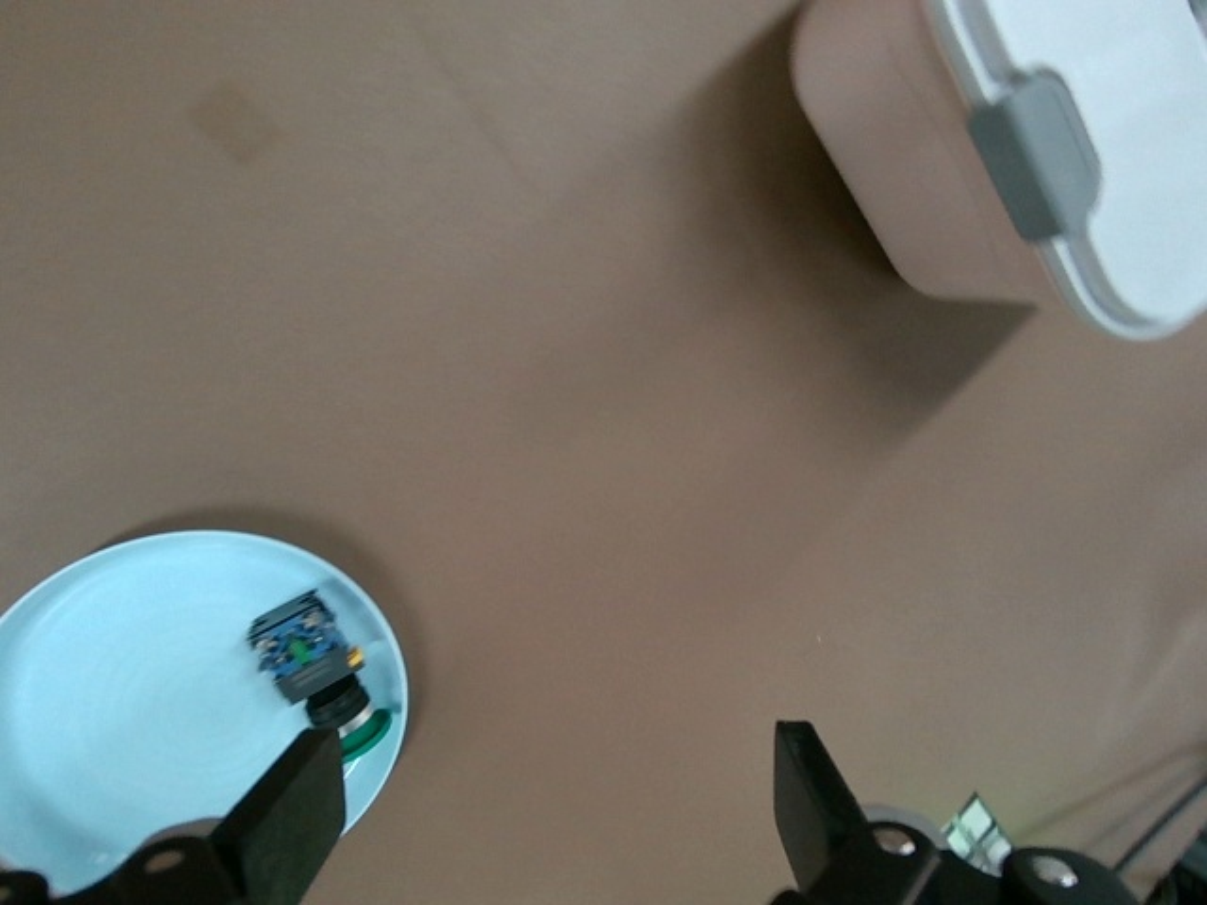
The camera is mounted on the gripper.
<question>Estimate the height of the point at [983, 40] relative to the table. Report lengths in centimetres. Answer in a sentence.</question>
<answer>Its height is 15.2 cm.</answer>
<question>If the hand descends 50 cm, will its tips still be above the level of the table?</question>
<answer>no</answer>
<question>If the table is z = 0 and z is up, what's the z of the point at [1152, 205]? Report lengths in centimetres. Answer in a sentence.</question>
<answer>It's 15.6 cm up.</answer>
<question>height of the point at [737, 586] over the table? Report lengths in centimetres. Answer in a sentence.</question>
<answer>Its height is 0.0 cm.</answer>
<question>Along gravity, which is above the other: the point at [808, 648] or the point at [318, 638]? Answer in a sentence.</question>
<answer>The point at [318, 638] is higher.</answer>
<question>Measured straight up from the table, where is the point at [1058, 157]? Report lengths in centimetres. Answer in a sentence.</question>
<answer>Its height is 15.9 cm.</answer>
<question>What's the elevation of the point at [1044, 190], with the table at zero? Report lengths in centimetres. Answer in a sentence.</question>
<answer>Its height is 15.7 cm.</answer>
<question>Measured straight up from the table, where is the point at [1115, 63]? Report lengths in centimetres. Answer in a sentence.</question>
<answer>It's 15.7 cm up.</answer>
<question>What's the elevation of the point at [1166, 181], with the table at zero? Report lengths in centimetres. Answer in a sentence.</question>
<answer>Its height is 15.6 cm.</answer>
